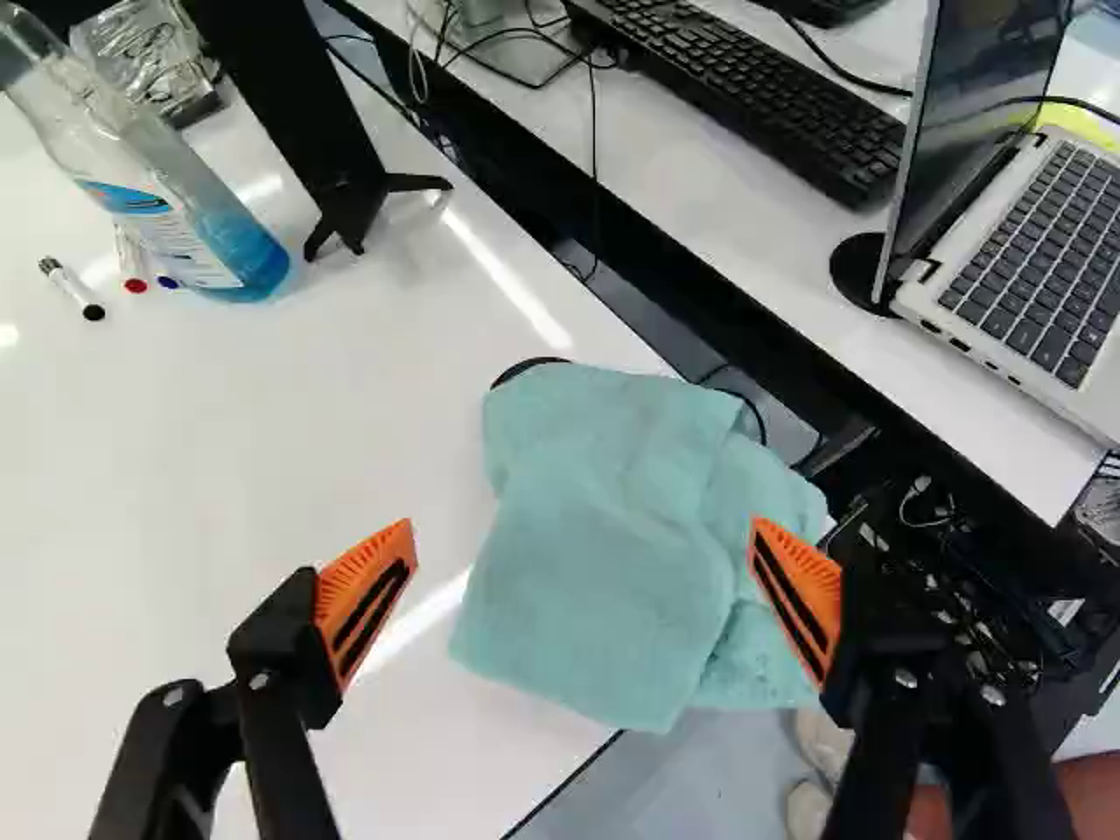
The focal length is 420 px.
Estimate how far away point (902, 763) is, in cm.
8.5
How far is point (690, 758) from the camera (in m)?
0.84
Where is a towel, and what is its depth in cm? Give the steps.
Position in the image: (613, 602)
Opposite edges: (623, 727), (672, 381)
Apparent size = √((672 − 623)² + (727 − 381)²) = 349 px
Real size ≈ 20.2 cm
Distance = focal length × real size ÷ apparent size = 420 × 20.2 ÷ 349 = 24.3 cm
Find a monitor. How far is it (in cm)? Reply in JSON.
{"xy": [989, 51], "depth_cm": 24.3}
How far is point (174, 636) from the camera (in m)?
0.26
